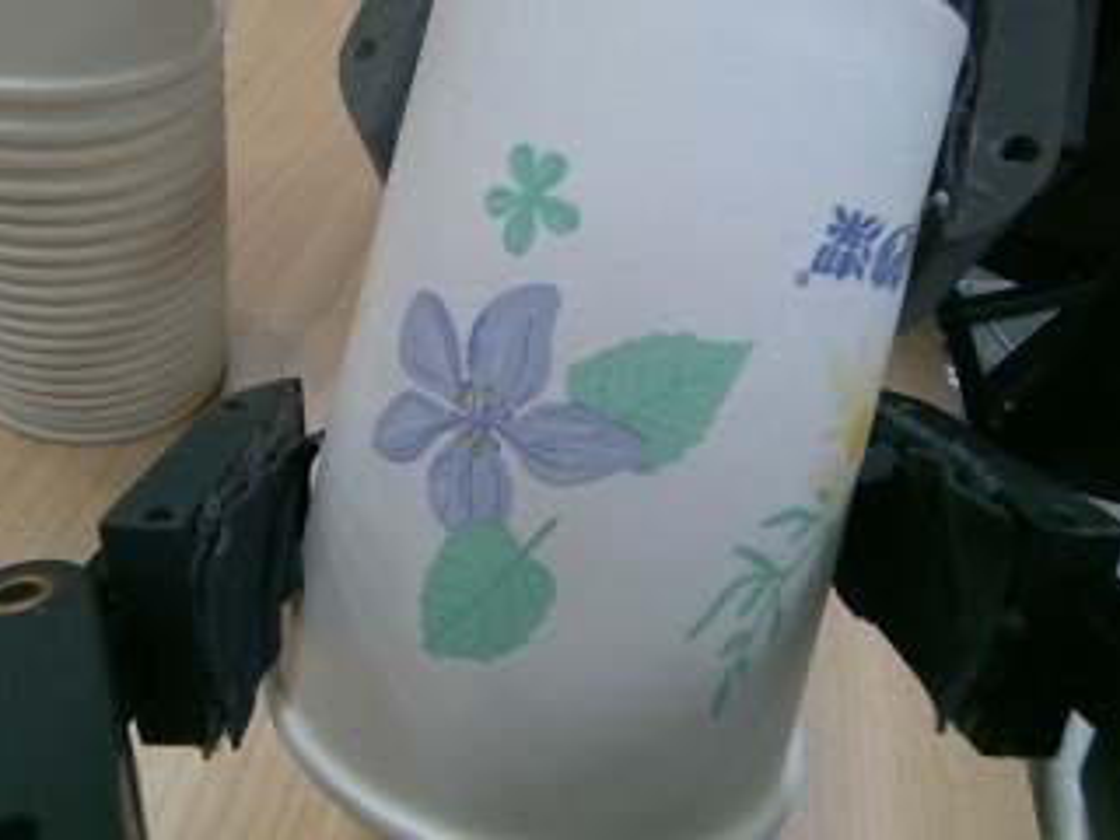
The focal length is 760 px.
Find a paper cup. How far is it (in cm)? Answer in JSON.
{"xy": [659, 180], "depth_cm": 6.5}
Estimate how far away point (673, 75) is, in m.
0.06
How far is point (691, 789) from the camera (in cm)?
7.9
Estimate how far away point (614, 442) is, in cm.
6.9
